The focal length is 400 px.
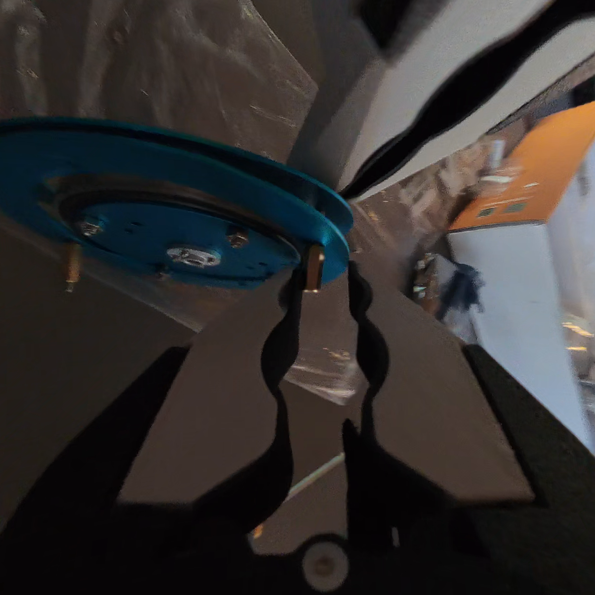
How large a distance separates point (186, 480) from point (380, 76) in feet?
0.293

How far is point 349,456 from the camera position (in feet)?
0.947

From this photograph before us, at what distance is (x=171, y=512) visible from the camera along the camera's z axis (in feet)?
0.205

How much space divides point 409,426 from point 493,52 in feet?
0.327

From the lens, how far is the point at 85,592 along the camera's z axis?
2.12 inches

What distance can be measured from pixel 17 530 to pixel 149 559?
0.070 ft

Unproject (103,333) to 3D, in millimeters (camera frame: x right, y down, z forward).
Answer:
(-86, 17, 192)

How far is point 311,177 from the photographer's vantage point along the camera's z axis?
0.123 m

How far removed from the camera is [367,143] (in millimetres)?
109

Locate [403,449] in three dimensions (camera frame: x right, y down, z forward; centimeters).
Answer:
(1.9, 2.7, 6.9)

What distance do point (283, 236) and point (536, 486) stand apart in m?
0.096

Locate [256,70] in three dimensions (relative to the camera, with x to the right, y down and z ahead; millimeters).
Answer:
(-21, -131, 240)

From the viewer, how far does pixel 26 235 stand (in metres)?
0.174

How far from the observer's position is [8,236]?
0.562ft

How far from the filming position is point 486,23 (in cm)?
8.5

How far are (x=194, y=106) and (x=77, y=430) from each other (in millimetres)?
166

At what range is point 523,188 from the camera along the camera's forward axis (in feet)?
1.143
